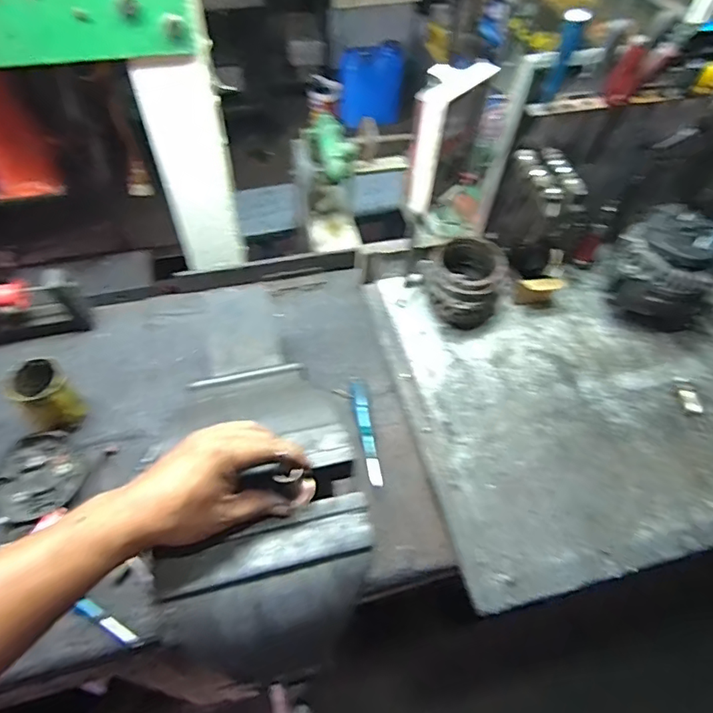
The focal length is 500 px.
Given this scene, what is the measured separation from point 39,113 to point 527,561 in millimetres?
1206

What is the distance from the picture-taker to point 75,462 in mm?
778

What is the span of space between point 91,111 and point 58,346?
1.910 ft

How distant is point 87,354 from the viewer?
2.970 ft

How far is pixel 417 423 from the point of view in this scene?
0.823m

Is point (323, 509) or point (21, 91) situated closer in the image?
point (323, 509)

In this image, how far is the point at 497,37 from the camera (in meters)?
1.446

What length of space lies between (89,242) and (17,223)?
0.194 metres

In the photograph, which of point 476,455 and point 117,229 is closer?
point 476,455

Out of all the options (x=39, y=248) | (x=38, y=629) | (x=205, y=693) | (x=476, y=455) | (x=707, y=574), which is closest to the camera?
(x=38, y=629)

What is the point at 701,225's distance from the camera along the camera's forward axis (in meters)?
0.822

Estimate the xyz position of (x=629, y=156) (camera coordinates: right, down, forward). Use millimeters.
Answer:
(483, -356, 866)

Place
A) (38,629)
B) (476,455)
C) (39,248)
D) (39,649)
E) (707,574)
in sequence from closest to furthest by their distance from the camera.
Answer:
(38,629)
(39,649)
(476,455)
(39,248)
(707,574)

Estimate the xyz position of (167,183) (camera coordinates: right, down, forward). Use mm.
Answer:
(-356, -327, 925)

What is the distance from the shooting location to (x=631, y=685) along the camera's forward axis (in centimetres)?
185.6

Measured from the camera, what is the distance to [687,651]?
179.6 centimetres

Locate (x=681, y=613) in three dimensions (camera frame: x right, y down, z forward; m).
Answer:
(1.161, 0.910, 1.859)

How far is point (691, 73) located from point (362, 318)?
0.630 meters

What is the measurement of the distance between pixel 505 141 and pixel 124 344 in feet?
2.442

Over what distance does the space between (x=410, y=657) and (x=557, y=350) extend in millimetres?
957

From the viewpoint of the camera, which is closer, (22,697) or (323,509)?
(323,509)

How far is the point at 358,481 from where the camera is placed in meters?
0.766

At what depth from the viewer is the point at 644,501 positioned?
763 millimetres
